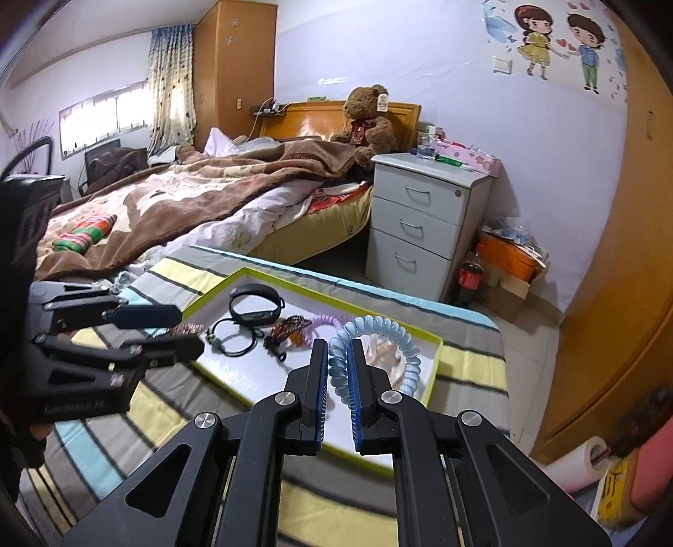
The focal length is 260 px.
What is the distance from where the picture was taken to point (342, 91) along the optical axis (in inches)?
54.15

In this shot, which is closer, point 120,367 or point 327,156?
point 120,367

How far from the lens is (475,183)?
745 millimetres

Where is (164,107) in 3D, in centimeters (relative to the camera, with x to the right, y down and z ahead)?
(-168.6, -174.1, 169.8)

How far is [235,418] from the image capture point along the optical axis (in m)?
0.072

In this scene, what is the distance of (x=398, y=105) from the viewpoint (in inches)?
42.84

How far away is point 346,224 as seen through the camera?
1.004m

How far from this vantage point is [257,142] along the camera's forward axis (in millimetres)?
1689

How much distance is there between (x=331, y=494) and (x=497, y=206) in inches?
51.53

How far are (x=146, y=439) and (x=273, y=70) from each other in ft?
8.325

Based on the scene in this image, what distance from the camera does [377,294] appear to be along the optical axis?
360 millimetres

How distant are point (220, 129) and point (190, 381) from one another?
215.3 centimetres

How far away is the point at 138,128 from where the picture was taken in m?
1.678

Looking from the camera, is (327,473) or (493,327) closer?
(327,473)

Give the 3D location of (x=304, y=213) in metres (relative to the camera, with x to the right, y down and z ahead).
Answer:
(-0.106, -0.244, 0.889)

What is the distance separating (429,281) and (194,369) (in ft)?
3.057

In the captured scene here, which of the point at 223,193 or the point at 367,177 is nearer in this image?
the point at 223,193
